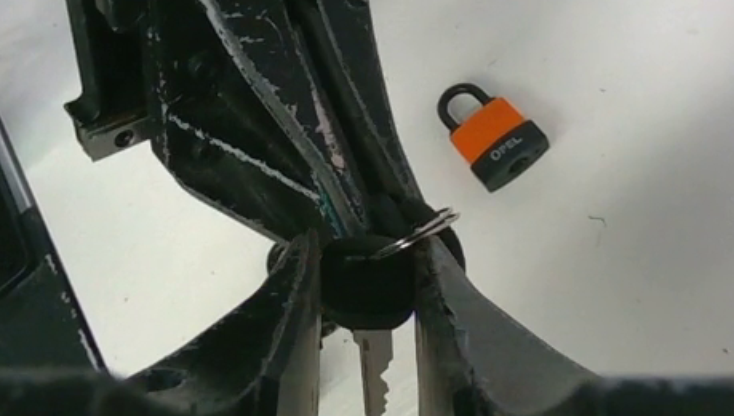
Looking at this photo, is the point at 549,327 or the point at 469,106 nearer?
the point at 549,327

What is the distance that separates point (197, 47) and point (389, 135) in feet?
0.175

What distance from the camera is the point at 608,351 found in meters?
0.370

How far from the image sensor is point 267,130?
0.594ft

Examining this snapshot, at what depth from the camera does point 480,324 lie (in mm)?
96

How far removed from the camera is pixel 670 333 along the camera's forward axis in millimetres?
362

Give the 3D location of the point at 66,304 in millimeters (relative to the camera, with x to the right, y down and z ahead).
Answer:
(-212, 68, 495)

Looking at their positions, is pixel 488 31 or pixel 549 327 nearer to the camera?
pixel 549 327

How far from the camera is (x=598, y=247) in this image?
387 millimetres

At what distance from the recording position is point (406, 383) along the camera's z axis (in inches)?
2.93

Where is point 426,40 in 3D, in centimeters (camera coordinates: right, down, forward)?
(4.0, -11.4, 46.3)

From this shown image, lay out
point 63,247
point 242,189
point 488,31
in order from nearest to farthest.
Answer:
1. point 242,189
2. point 488,31
3. point 63,247

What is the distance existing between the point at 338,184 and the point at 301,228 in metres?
0.027

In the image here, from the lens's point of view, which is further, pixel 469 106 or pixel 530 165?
pixel 469 106

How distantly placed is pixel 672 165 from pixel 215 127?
0.964 feet

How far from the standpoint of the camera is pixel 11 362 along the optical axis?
493mm

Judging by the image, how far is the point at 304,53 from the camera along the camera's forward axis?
16.1 cm

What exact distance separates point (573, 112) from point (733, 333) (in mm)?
150

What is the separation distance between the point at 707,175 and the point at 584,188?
6.6 cm

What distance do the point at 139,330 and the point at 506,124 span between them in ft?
0.908

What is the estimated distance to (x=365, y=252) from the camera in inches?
5.19

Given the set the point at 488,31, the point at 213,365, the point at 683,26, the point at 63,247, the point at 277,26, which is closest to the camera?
the point at 213,365

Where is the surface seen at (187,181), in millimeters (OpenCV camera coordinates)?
(-51, -8, 198)
